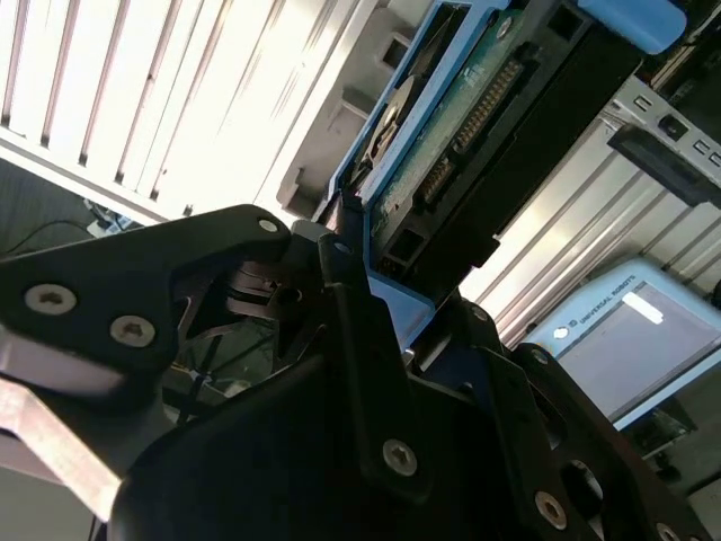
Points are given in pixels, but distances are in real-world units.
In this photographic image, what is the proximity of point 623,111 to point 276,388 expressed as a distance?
29.8 centimetres

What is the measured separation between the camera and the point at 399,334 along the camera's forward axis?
0.132 m

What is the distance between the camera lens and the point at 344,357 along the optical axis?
78mm

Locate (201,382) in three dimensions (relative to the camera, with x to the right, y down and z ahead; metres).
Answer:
(-0.452, 0.328, 1.282)

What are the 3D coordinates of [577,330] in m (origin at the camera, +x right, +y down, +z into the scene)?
(0.267, 0.076, 0.542)

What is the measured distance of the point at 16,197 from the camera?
142.3 cm

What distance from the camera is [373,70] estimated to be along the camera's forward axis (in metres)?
0.421

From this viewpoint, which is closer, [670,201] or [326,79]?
[326,79]

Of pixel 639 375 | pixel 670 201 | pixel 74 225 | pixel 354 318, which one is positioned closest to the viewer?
pixel 354 318

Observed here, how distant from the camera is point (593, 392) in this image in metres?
0.600

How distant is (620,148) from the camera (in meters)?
0.320

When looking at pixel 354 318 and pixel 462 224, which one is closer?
pixel 354 318

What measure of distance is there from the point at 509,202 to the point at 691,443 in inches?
91.98

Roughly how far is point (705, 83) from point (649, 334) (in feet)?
0.960

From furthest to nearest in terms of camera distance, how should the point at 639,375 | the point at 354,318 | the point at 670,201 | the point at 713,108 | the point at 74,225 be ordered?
the point at 74,225
the point at 639,375
the point at 670,201
the point at 713,108
the point at 354,318

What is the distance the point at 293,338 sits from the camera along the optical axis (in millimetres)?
107

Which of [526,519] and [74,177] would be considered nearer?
[526,519]

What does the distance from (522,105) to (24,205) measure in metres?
1.749

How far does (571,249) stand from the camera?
0.523m

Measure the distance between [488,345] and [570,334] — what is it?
19.27 inches

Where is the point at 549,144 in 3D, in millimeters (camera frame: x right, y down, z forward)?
(46, -30, 108)

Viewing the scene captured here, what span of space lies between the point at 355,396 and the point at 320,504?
0.054 ft

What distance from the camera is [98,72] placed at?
0.433 metres
